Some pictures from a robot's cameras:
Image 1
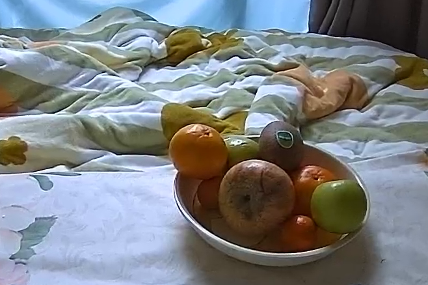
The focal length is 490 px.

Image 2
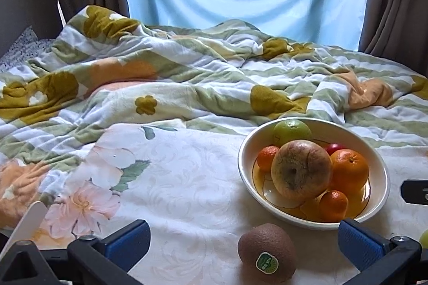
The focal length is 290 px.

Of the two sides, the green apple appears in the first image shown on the right.
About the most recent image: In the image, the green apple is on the right.
